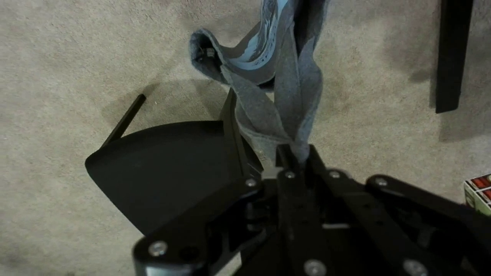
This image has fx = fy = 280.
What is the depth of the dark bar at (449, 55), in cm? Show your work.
Actual size ≈ 9.2 cm
Edge pixels: (438, 55), (465, 57)
Apparent size = √((465 − 438)² + (57 − 55)²) = 27 px
Depth = focal length × actual size / apparent size = 280 × 9.2 / 27 = 95.4 cm
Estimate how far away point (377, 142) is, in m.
1.246
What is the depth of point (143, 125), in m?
1.214
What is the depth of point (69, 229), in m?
1.596
